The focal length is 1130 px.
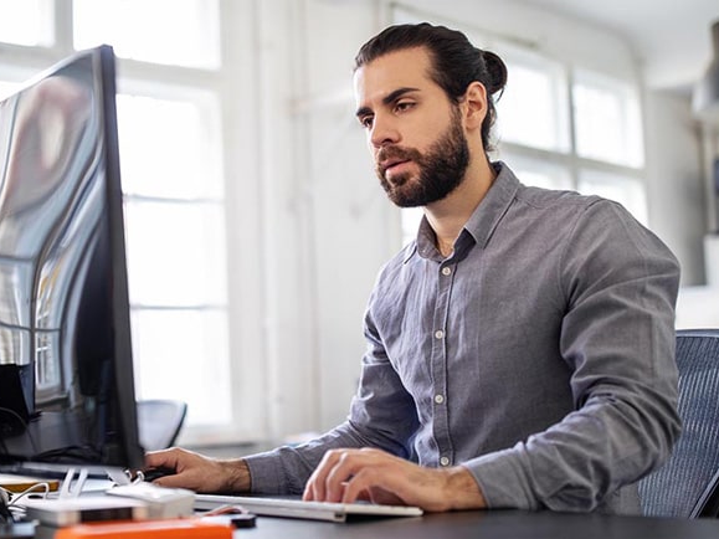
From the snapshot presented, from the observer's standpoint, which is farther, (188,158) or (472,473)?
(188,158)

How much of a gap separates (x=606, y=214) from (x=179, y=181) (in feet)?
11.3

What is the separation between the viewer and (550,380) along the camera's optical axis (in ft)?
4.65

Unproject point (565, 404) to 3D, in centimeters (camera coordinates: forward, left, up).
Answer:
(142, -26, -17)

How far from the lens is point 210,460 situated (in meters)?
1.45

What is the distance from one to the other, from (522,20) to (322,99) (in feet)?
6.57

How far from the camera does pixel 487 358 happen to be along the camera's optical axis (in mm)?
1455

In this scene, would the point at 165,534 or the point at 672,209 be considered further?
the point at 672,209

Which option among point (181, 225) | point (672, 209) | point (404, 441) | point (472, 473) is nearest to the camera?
point (472, 473)

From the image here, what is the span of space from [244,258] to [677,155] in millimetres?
3834

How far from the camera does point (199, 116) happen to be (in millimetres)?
4817

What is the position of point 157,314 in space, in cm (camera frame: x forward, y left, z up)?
(457, 82, -18)

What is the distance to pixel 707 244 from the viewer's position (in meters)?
7.28

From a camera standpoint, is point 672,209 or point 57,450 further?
point 672,209

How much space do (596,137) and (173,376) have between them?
3.51 meters

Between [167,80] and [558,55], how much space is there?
2.82 metres

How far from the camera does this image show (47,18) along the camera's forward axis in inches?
169

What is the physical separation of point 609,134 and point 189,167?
11.0ft

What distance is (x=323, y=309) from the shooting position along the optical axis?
5012 mm

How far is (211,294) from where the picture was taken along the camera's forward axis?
15.6ft

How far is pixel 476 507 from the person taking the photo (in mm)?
1094

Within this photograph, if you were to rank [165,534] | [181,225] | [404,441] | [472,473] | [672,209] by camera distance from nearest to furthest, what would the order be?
1. [165,534]
2. [472,473]
3. [404,441]
4. [181,225]
5. [672,209]

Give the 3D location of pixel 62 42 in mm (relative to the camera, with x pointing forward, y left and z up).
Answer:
(4278, 1126, 860)
